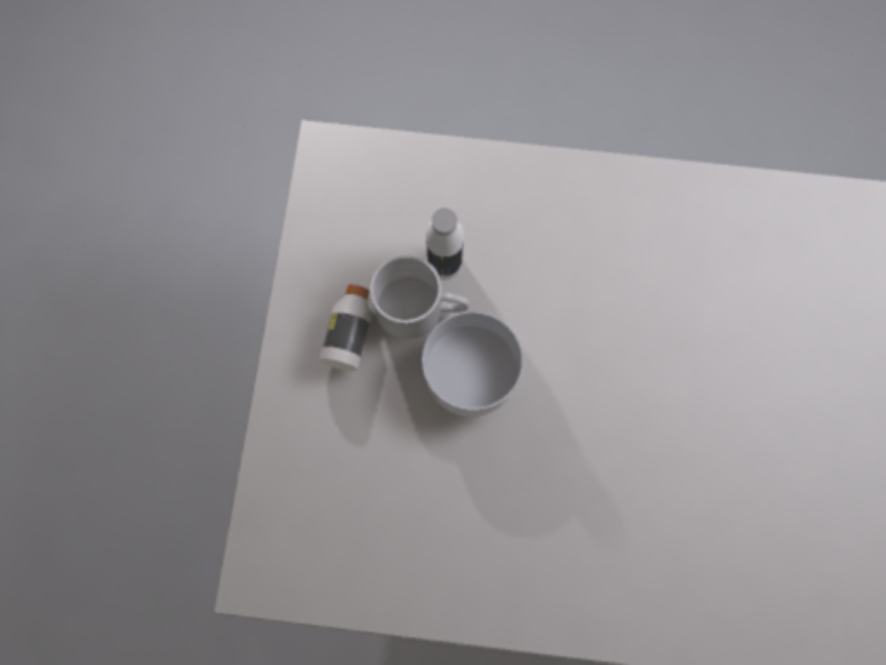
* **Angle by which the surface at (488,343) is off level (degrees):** 1 deg
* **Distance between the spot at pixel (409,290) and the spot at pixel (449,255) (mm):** 102 mm
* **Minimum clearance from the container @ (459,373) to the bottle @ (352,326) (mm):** 79 mm
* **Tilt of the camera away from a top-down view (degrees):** 16 deg
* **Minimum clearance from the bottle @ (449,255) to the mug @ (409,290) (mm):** 10 mm
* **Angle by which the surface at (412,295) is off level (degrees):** 0 deg
